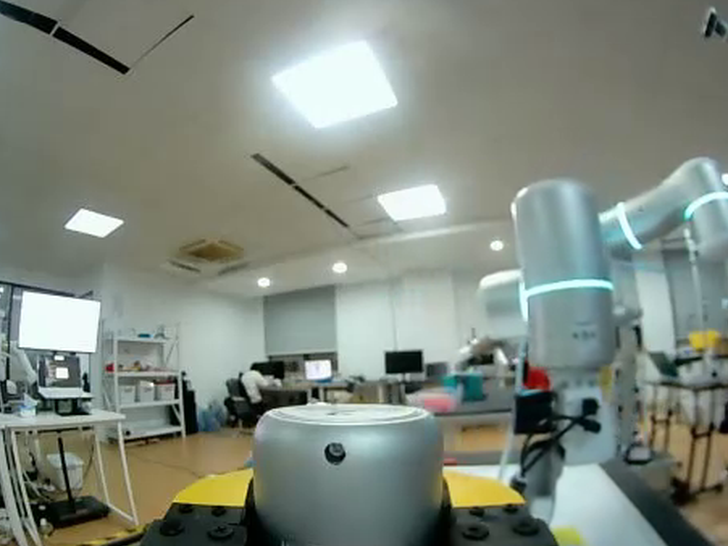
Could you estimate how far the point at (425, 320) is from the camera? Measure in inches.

roughly 197.5 inches

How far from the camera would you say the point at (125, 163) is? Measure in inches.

roughly 88.2 inches

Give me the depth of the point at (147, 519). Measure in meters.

roughly 1.447 meters

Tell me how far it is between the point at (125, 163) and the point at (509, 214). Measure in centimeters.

roughly 396.5 centimeters

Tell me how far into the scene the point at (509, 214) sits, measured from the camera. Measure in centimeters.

roughly 377.0 centimeters

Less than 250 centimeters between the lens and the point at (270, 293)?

nope

